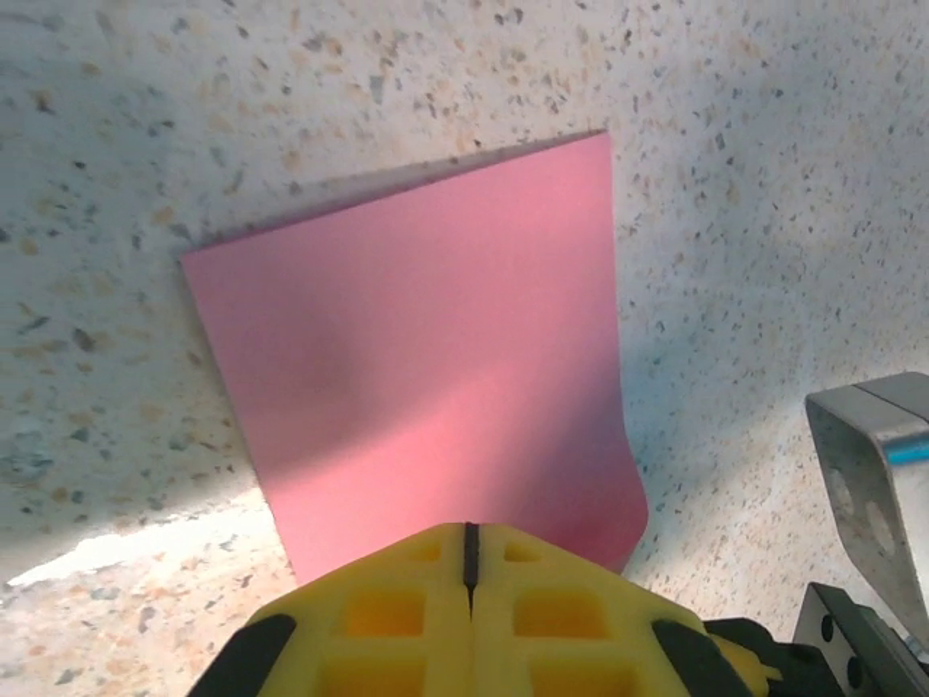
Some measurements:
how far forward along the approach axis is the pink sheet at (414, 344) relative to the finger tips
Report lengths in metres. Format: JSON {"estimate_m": 0.035}
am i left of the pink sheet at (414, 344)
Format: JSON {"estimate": false}
